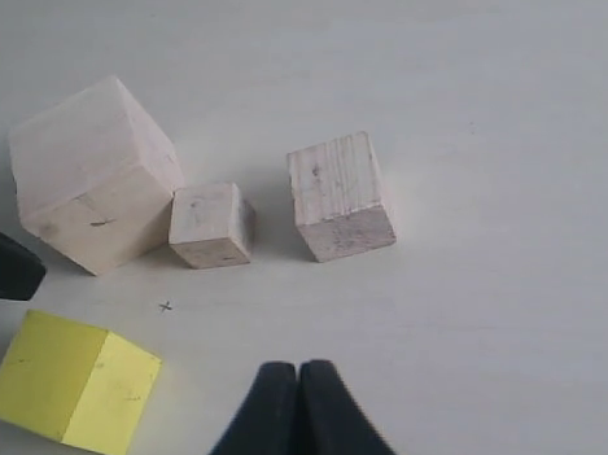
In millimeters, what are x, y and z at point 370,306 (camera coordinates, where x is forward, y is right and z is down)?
(365, 38, 45)

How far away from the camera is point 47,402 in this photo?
0.331 m

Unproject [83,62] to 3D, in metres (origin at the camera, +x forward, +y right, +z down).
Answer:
(0.542, -0.187, -0.140)

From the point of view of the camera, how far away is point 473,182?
0.381 meters

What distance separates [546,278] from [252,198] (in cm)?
18.8

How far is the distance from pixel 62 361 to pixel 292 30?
0.946 ft

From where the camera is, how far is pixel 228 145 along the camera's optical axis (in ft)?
1.483

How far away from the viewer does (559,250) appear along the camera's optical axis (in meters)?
0.347

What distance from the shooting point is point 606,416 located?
30.4 cm

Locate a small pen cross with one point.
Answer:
(165, 307)

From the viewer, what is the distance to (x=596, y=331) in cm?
32.3

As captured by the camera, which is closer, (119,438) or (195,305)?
(119,438)

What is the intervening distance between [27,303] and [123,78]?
19.5 cm

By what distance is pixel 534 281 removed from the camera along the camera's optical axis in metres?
0.343

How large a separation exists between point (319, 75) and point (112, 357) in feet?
0.783

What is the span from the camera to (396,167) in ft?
1.318

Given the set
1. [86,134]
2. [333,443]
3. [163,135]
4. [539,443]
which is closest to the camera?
[333,443]

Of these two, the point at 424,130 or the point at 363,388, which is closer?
the point at 363,388
